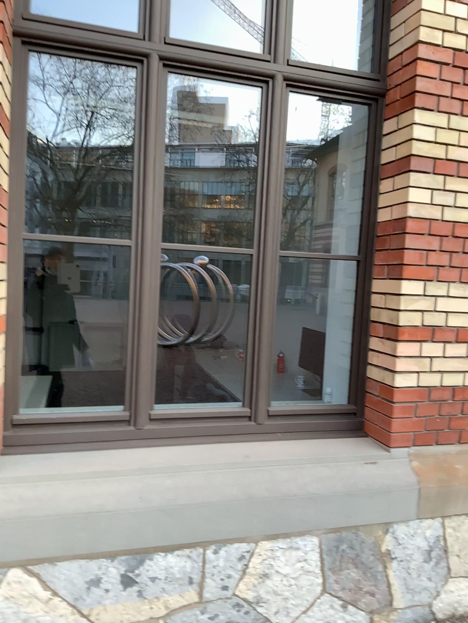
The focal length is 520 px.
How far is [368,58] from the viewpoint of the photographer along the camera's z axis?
8.86ft

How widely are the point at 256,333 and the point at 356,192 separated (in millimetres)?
983

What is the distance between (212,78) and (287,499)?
189 cm

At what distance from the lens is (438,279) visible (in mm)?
2391

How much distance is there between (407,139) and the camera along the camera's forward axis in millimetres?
2385

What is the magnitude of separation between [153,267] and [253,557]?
1297 millimetres

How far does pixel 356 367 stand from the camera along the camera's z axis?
262 centimetres

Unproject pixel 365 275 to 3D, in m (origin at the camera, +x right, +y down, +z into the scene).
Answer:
(0.65, -0.15, 2.55)

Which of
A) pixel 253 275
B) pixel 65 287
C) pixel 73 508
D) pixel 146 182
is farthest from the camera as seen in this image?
pixel 65 287

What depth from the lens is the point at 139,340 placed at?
7.46ft

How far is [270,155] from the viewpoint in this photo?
242 cm

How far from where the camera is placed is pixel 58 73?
3445 mm

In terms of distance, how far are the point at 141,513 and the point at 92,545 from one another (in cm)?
21

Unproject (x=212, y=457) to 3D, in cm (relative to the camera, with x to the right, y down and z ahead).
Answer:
(-9, 64, 218)

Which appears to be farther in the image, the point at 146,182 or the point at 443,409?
the point at 443,409

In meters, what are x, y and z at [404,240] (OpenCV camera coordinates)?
(0.80, -0.30, 2.43)

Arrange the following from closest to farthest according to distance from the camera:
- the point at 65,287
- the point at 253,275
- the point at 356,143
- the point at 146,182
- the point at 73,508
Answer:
1. the point at 73,508
2. the point at 146,182
3. the point at 253,275
4. the point at 356,143
5. the point at 65,287

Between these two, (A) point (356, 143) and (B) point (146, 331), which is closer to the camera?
(B) point (146, 331)

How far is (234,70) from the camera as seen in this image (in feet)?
7.60

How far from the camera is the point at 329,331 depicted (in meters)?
2.96

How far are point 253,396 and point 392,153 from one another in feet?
4.32

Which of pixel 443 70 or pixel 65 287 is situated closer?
pixel 443 70

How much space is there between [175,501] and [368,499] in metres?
0.87
